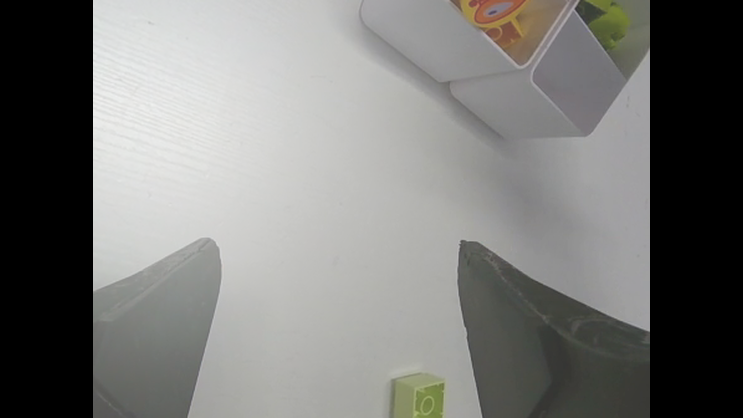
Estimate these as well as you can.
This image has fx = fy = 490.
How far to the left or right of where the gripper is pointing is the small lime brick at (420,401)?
0.051 metres right.
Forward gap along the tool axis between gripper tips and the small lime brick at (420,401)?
Roughly 0.022 metres.
